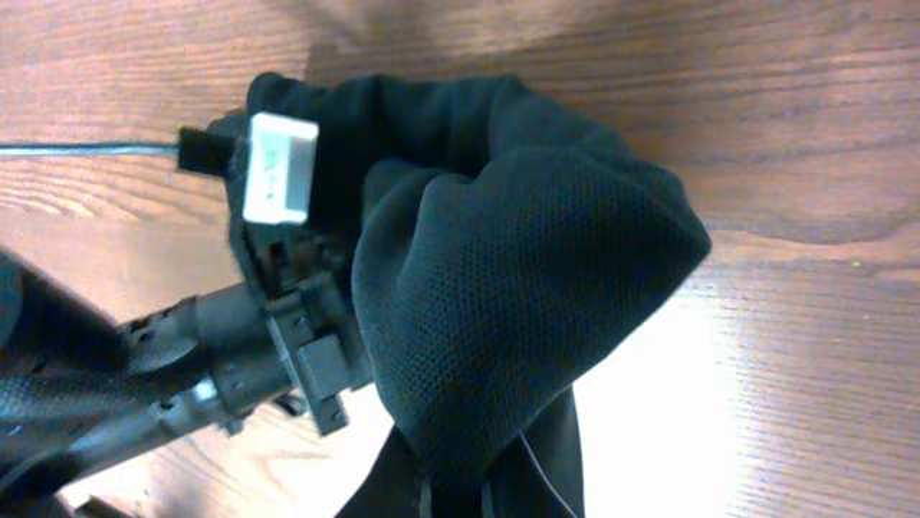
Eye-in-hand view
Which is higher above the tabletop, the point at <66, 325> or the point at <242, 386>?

the point at <66, 325>

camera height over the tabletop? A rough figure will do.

24 centimetres

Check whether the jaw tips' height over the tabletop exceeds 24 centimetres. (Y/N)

N

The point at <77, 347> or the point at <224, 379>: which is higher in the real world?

the point at <77, 347>

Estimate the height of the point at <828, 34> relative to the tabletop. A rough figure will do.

0 centimetres

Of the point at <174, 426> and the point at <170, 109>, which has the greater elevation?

the point at <174, 426>

